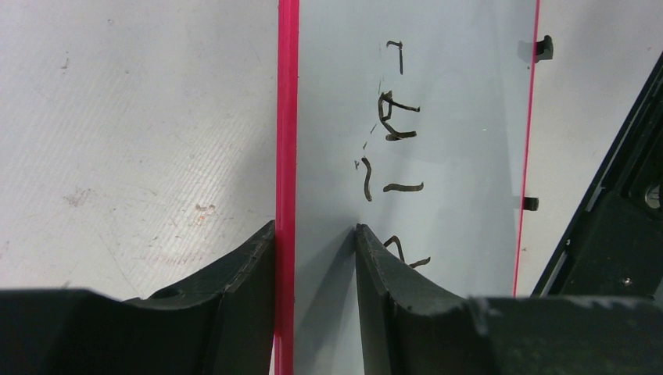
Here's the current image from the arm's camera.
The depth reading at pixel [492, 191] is 27.2 cm.
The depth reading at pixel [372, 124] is 16.5 cm.
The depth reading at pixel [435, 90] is 20.0 cm.
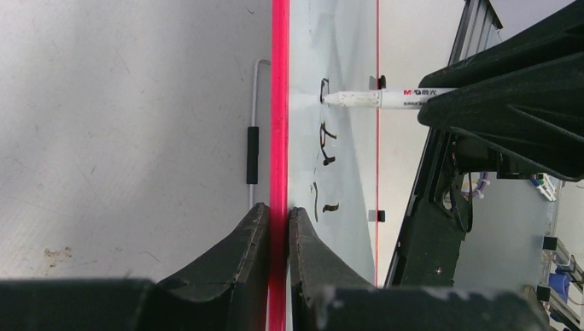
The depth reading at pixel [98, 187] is 25.9 cm.
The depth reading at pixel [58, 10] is 24.6 cm.
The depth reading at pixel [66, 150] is 24.7 cm.
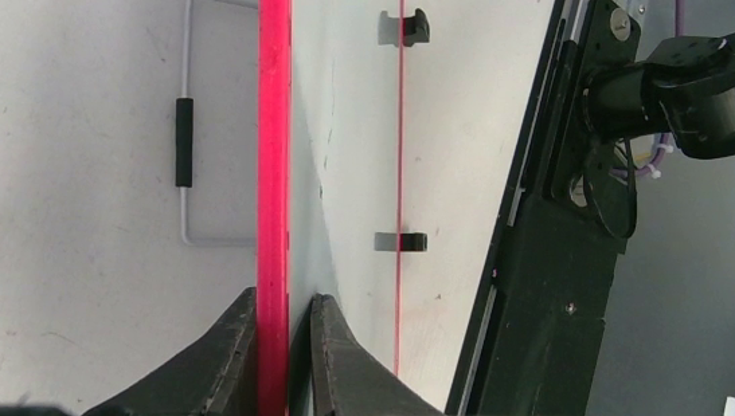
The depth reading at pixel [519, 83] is 50.8 cm.
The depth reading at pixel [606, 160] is 56.2 cm.
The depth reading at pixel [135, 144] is 32.7 cm.
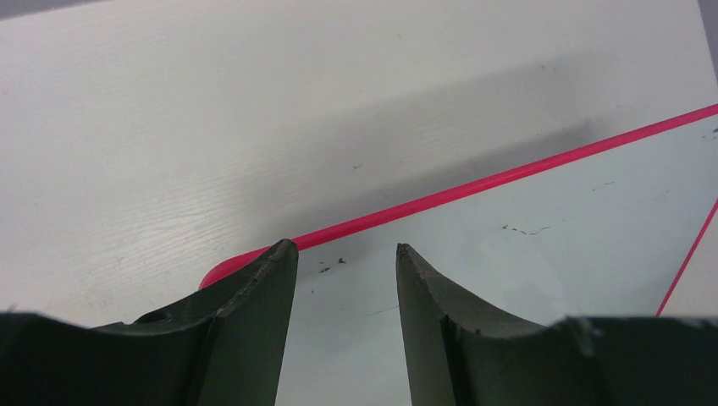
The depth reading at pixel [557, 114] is 43.4 cm.
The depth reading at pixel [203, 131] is 33.3 cm.
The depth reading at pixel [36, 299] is 30.2 cm.
